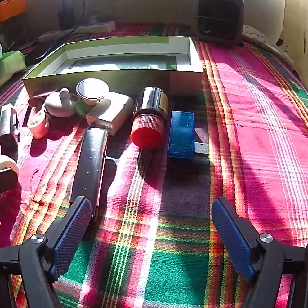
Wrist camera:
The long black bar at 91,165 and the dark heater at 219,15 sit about 41 centimeters from each other.
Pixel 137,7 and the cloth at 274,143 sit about 57 centimeters from each other.
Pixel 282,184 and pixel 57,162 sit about 20 centimeters from each other.
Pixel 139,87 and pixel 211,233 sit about 17 centimeters from each other.
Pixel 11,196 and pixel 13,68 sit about 30 centimeters from each other.
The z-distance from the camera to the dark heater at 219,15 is 32 centimeters.
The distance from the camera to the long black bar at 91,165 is 14 centimeters.
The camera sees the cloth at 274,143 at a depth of 17 centimeters.
